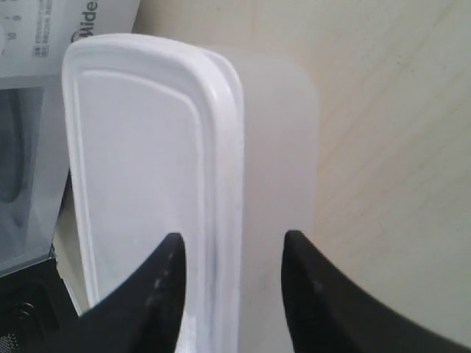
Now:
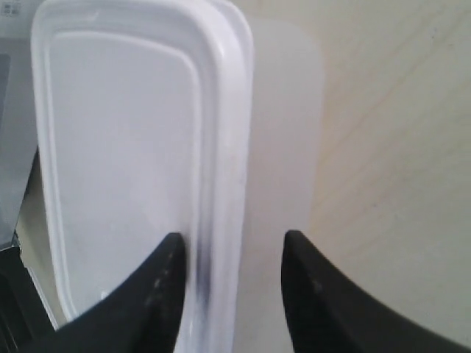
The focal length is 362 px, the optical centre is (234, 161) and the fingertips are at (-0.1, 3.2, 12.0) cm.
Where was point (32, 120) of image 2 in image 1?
[64, 144]
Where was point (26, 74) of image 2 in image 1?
[58, 104]
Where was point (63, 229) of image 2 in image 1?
[92, 242]
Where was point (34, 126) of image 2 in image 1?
[67, 150]
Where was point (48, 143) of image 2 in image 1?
[78, 164]
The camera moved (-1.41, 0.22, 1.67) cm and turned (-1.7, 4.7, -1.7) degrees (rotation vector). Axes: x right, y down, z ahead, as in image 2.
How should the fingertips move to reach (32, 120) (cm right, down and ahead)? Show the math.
Same point in image 1: (64, 144)
Lens distortion: small
Without the rotation = (64, 144) rotated by (1.7, -4.7, 1.7) degrees = (27, 127)
Parallax in y = 127 - 120 = 7 px, too small to triangulate
Depth by eye ≈ 28.3 cm
Right of the camera ≈ -15.6 cm
Down from the camera ≈ -3.2 cm
Offset = (right, down, depth) - fingertips = (-15.6, -3.2, 28.3) - (-0.1, 3.2, 12.0) = (-15.5, -6.4, 16.3) cm
Would the fingertips close on that exact spot? no
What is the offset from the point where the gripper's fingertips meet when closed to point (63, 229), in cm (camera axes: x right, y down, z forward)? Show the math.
Same point in image 1: (92, 242)
Lens distortion: small
Without the rotation = (92, 242) rotated by (1.7, -4.7, 1.7) degrees = (55, 229)
Parallax in x = 55 - 63 = -8 px, too small to triangulate
Depth by eye ≈ 19.5 cm
Right of the camera = (x - centre x) · depth / focal length = (63 - 234) · 19.5 / 362 = -9.2 cm
Down from the camera = (y - centre y) · depth / focal length = (229 - 161) · 19.5 / 362 = 3.7 cm
Offset = (right, down, depth) - fingertips = (-9.2, 3.7, 19.5) - (-0.1, 3.2, 12.0) = (-9.1, 0.5, 7.5) cm
Would the fingertips close on that exact spot? no
